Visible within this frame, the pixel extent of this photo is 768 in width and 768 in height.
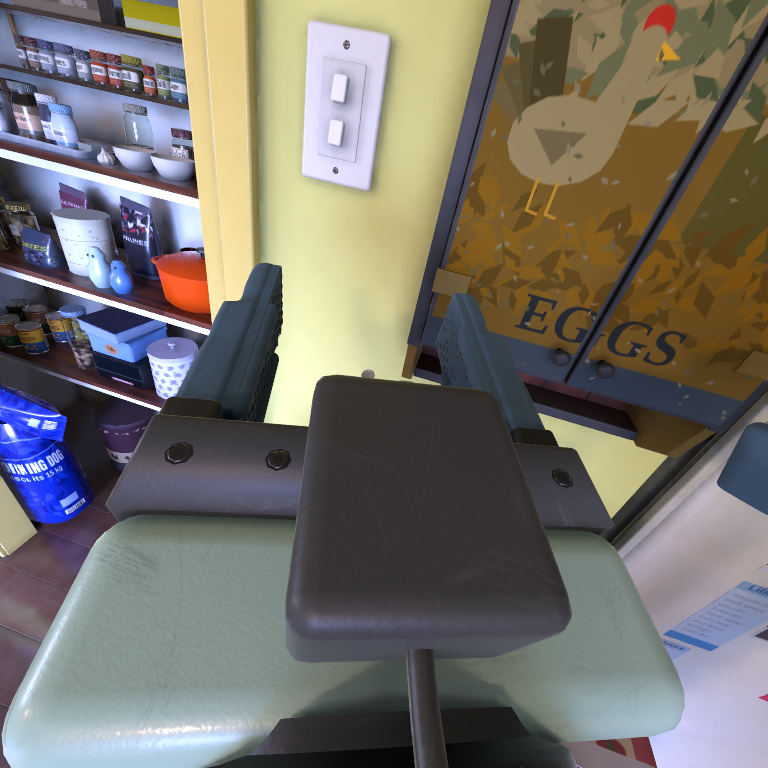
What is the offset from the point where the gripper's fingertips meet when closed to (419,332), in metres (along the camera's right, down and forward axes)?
(0.038, -0.010, 0.147)

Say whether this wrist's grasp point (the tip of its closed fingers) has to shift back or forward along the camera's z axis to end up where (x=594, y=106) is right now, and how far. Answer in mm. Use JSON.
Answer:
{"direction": "forward", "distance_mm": 40}

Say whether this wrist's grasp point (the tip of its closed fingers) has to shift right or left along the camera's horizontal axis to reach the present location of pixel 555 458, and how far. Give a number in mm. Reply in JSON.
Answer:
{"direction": "right", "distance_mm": 48}

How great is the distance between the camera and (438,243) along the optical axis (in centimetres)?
26.1

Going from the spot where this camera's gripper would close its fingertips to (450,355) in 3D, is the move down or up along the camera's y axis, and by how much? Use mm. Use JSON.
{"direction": "down", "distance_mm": 22}

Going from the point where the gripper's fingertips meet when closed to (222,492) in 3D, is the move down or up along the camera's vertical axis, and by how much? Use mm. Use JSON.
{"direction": "down", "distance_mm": 53}

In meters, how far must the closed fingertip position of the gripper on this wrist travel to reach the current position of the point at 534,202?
0.149

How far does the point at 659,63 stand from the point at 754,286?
141 millimetres

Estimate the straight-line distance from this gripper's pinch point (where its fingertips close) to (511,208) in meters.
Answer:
0.142

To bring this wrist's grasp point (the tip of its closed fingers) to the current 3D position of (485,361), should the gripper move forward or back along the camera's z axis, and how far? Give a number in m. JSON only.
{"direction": "back", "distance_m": 0.035}

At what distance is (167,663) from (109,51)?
1.636 meters

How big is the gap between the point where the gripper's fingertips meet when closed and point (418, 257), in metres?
0.251

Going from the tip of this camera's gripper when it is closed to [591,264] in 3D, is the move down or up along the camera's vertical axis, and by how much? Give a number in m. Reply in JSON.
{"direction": "up", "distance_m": 0.046}

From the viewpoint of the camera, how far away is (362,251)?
1.283 feet

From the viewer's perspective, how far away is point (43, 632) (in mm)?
1125

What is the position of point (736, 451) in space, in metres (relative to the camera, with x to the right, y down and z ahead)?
(0.133, 0.025, 0.133)

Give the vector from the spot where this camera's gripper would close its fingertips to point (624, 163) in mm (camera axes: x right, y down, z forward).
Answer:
(147, -94, 49)

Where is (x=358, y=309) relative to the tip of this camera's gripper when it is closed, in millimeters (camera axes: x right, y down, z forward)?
(-23, -57, 274)

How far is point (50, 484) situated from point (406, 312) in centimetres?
157.7

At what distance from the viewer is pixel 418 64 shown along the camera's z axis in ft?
0.977
